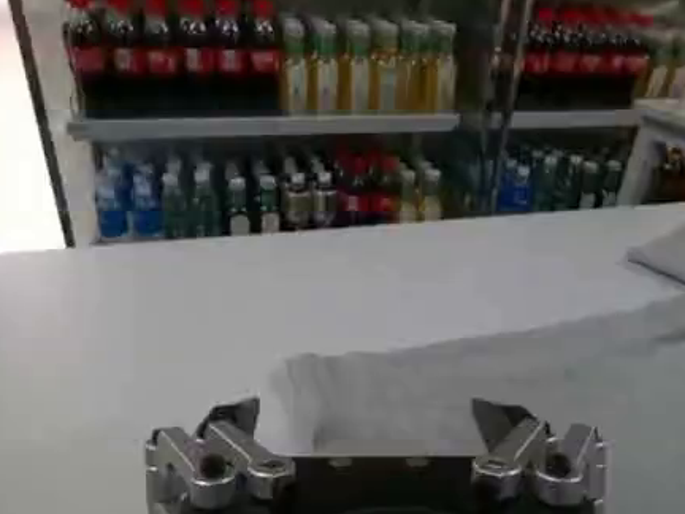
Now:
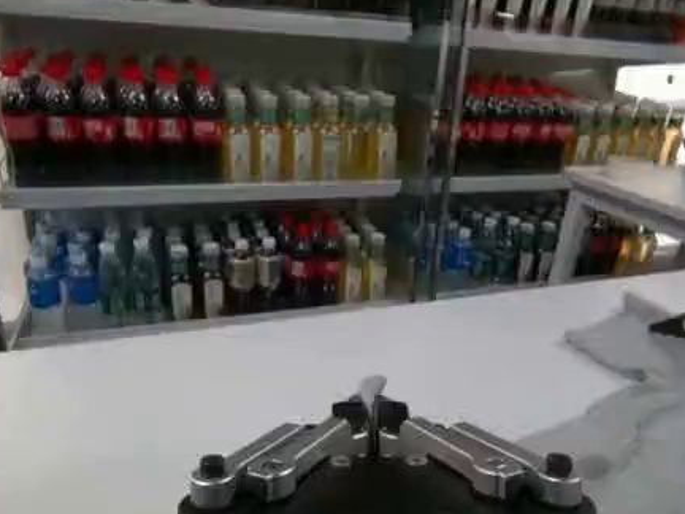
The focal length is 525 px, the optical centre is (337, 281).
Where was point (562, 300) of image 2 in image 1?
[628, 220]
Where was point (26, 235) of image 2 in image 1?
[95, 167]
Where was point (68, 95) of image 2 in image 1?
[133, 27]
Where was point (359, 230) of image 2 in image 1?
[414, 167]
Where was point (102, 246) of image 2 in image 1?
[165, 178]
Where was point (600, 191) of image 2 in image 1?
[673, 124]
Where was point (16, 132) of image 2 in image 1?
[85, 64]
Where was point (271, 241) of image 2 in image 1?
[327, 176]
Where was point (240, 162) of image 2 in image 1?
[297, 95]
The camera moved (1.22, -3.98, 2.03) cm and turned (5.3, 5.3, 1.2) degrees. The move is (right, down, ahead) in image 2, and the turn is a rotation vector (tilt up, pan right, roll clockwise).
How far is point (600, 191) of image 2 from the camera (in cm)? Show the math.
In image 1: (673, 124)
Lens distortion: small
Corrected for the turn = (673, 124) rotated by (-5.3, -5.3, -1.2) degrees = (599, 176)
Shift in y = 176 - 191 = -15 px
Pixels from centre = 176 - 281 = -105 px
Depth = (focal length * move down - pixels from centre * move ahead) / shift = (525 * (-3.98) - (-105) * 2.03) / (-15) = (-2089.5 - (-213.15)) / (-15) = -1876.35 / (-15) = 125.1 cm
